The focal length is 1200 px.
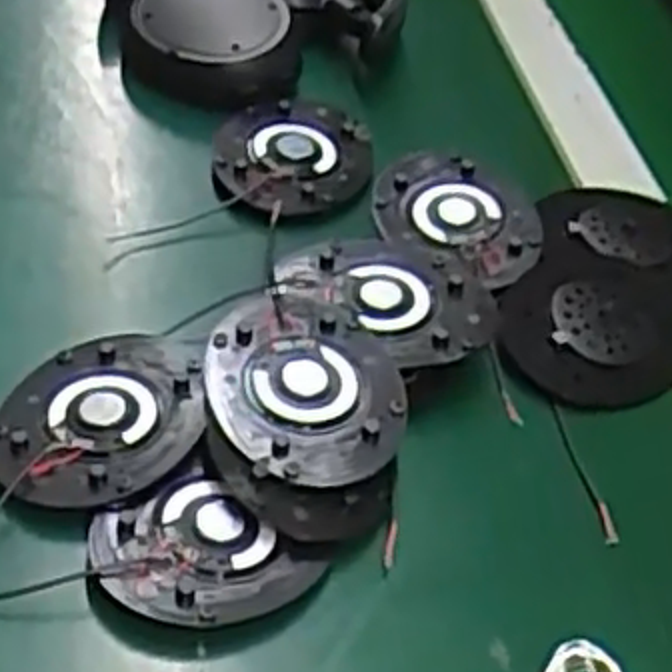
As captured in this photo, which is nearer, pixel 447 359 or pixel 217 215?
pixel 447 359

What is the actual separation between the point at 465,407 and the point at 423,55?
0.705ft

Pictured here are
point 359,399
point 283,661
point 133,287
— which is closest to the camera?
point 283,661

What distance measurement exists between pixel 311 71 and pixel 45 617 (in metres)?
0.33

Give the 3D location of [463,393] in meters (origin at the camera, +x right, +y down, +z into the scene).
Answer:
(0.047, 0.021, 0.447)

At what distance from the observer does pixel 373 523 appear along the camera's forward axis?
1.313 feet

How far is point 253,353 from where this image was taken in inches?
16.86

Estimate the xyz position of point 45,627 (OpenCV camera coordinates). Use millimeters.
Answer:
(-90, 91, 370)

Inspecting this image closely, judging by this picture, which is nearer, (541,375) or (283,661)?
(283,661)

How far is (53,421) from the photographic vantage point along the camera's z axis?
0.41m

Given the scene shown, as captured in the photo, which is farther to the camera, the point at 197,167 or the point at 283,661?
the point at 197,167

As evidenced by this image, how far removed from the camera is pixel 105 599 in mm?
365

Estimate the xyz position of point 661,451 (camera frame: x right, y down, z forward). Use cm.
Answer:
(12.2, 4.3, 46.1)

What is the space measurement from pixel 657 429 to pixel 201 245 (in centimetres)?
19.3

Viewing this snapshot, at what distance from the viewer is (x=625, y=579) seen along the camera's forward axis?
1.387 feet

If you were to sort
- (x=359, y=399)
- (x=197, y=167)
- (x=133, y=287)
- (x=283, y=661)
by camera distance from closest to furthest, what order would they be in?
(x=283, y=661)
(x=359, y=399)
(x=133, y=287)
(x=197, y=167)

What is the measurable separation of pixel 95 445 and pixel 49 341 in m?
0.06

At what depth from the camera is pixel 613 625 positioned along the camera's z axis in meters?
0.41

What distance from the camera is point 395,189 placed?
20.77 inches

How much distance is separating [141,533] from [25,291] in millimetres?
129

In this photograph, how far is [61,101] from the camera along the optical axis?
53.4 centimetres

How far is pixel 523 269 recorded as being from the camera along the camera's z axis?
49.6 cm

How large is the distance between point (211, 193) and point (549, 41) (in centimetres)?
23.1
